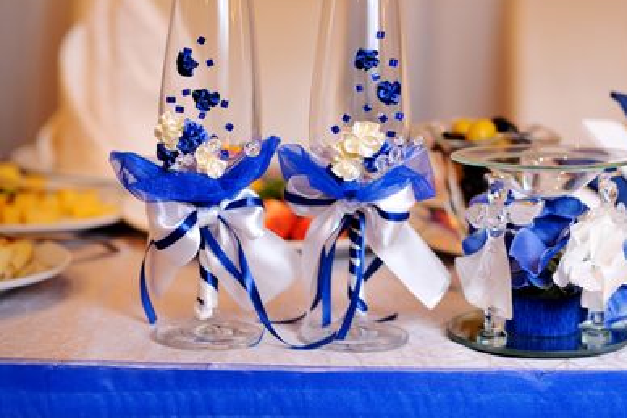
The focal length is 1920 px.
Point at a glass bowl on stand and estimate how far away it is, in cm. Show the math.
Pixel: (551, 302)
Edges: (537, 357), (543, 146)
Size in pixels = √((543 - 537)² + (357 - 146)²) = 211 px
Physical size ≈ 12.7 cm
Distance from the camera = focal length · physical size / size in pixels = 1920 · 12.7 / 211 = 115.6 cm
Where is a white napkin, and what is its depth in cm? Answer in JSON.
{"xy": [104, 84], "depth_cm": 171.3}
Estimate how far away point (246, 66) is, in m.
1.160
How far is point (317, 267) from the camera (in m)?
1.174
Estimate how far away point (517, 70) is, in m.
2.212
